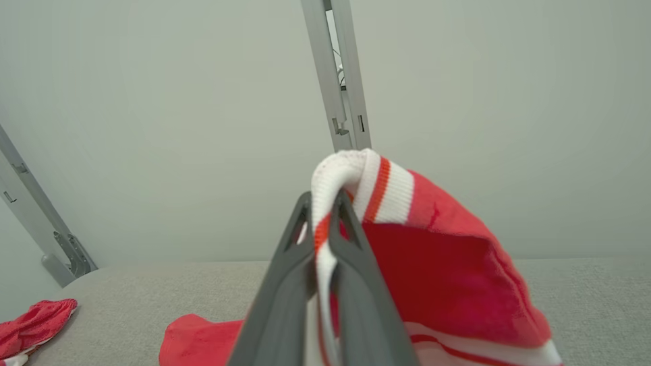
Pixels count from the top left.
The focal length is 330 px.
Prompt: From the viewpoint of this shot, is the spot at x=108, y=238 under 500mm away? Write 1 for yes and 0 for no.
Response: 0

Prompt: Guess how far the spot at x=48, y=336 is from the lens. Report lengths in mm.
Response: Roughly 459mm.

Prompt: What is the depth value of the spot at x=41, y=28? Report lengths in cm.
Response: Approximately 71.4cm.

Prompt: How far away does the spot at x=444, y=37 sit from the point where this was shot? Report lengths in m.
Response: It's roughly 0.551m from the lens.

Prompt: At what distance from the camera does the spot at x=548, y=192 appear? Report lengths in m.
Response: 0.641m, roughly.

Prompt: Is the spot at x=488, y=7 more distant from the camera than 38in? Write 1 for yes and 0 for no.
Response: 0

